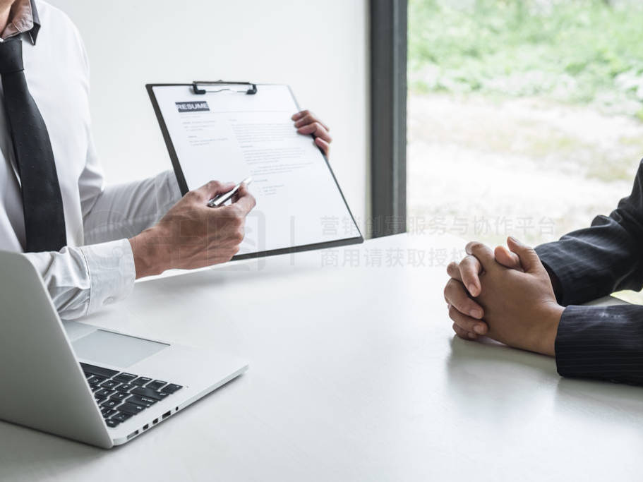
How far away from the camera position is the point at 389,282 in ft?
3.81

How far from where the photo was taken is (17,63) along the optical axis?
1.18 metres

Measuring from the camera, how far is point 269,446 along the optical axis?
0.63 meters

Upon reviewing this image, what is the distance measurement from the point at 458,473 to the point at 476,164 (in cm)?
351

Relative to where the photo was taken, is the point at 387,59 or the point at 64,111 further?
the point at 387,59

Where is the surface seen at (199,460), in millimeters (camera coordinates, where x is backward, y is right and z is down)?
(-610, -122, 218)

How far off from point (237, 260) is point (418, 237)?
1.49 ft

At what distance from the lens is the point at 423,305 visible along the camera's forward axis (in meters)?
1.04

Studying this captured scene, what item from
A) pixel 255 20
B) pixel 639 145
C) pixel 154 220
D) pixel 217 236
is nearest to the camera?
pixel 217 236

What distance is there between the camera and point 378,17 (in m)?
2.44

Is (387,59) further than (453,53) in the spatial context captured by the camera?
No

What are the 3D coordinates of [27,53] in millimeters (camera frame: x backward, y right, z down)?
(-1285, -616, -394)

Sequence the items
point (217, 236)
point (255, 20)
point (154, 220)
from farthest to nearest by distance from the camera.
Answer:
point (255, 20)
point (154, 220)
point (217, 236)

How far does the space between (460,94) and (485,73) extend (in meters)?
0.20

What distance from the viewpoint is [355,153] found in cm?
253

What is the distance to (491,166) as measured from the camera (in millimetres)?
3873

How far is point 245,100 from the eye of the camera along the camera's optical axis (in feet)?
4.59

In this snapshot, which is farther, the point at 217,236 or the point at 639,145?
the point at 639,145

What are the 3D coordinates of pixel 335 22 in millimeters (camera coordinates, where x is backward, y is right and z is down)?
(-2376, 54, -843)

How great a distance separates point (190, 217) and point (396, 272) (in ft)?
1.36

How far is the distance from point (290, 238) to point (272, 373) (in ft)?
1.68

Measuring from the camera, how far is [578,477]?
574 mm

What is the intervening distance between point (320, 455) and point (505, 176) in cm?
347
